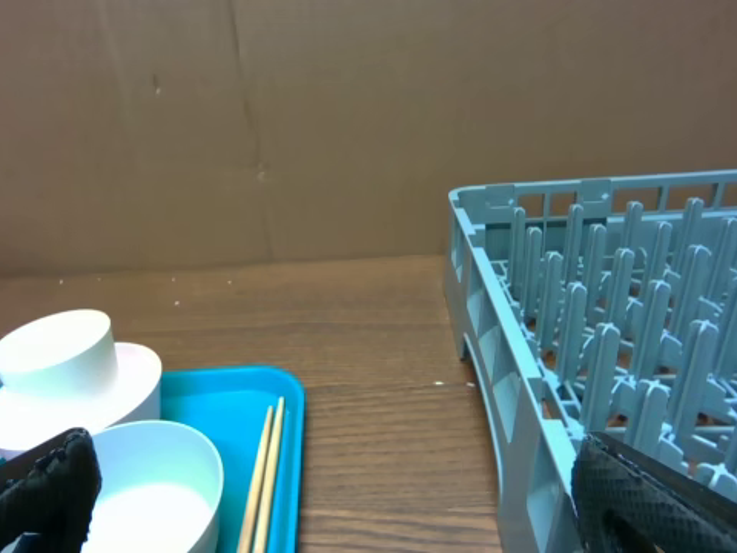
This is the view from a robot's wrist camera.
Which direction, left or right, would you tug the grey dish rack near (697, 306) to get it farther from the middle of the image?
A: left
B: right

B

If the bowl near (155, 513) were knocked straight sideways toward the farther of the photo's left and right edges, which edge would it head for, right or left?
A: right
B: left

A

